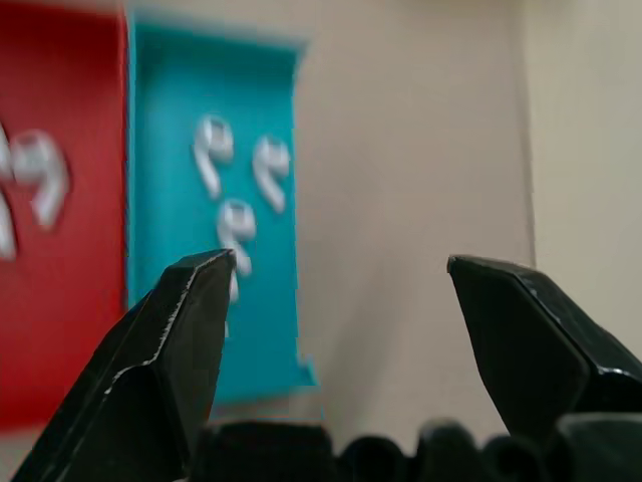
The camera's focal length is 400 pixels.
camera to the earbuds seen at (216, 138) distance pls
179 mm

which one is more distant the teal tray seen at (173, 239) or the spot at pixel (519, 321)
The teal tray seen at (173, 239)

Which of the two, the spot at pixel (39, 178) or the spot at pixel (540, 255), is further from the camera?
The spot at pixel (540, 255)

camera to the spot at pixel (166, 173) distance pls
169 mm

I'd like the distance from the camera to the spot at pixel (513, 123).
282 mm

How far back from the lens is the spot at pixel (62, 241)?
167 mm

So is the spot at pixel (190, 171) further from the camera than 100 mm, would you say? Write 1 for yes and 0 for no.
1

